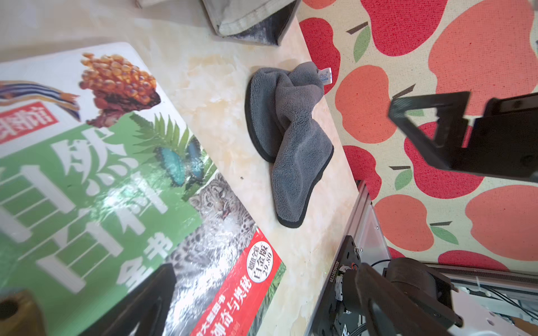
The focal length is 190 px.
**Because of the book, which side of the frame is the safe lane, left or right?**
right

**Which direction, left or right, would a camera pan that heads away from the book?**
right

